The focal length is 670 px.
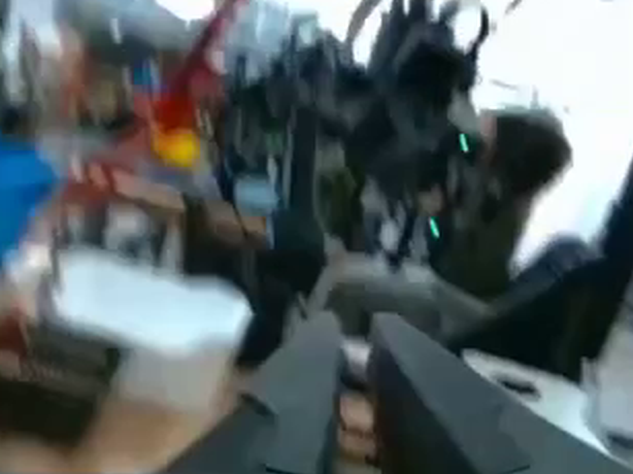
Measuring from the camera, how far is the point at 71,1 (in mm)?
3934

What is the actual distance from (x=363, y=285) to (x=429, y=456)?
0.732 metres

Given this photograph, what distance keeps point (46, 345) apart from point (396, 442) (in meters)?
0.533

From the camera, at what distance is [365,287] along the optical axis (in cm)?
80.4

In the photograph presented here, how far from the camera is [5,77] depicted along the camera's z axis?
13.439ft

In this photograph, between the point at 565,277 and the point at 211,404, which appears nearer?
the point at 211,404

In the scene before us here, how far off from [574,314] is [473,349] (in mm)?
123

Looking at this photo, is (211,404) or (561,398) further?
(561,398)

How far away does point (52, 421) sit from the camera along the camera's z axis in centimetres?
47.8

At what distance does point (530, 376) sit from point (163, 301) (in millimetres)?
426

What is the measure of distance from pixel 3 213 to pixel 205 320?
36.4 cm

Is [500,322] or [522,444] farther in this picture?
[500,322]

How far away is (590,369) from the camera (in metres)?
0.776

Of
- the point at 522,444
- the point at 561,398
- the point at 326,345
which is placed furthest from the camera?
the point at 561,398

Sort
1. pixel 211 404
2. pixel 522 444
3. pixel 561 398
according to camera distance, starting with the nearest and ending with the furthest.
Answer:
pixel 522 444, pixel 211 404, pixel 561 398

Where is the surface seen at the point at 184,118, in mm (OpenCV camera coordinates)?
(-136, -122, 684)

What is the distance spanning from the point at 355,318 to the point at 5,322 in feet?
1.355

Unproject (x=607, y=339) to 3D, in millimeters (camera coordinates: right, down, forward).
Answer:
(335, 118, 775)

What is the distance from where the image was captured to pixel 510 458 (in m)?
0.061

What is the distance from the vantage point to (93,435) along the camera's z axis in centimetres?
51.8

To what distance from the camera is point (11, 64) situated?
13.356ft

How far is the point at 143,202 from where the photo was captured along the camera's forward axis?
178.6 cm

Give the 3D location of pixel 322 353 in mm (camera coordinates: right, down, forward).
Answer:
(1, 15, 87)
